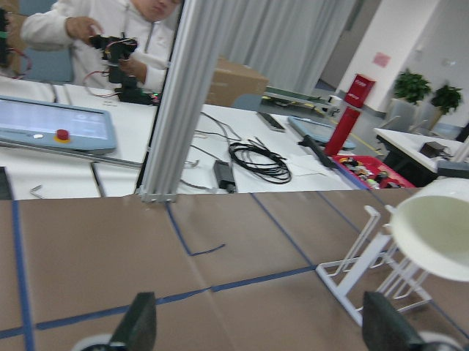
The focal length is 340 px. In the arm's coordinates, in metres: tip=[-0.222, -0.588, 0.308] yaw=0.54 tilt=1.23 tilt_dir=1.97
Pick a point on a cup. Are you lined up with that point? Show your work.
Cup: pixel (434, 238)
Spot straight below the gripper: below the picture
Offset right in the picture ~ 0.234 m
Offset up in the picture ~ 0.188 m
Picture right, in the arm's axes = (cos(yaw), sin(yaw)) = (cos(0.54), sin(0.54)) = (0.858, 0.514)
Picture up, in the arm's axes = (-sin(yaw), cos(yaw)) = (-0.514, 0.858)
Move = offset right * picture right + offset up * picture up = 0.234 * (0.858, 0.514) + 0.188 * (-0.514, 0.858) = (0.104, 0.282) m
Goal = tip + move = (-0.222, -0.588) + (0.104, 0.282) = (-0.118, -0.306) m
Distance to move = sqrt(0.104**2 + 0.282**2) = 0.301 m
Lined up (within 0.02 m)? 0.301 >= 0.02, so no
